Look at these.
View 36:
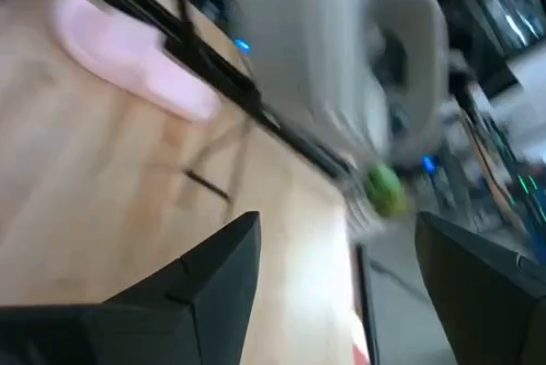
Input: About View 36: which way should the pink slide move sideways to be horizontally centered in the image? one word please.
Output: right
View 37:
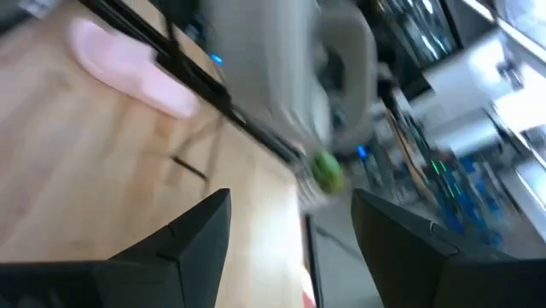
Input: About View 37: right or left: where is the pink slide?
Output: left
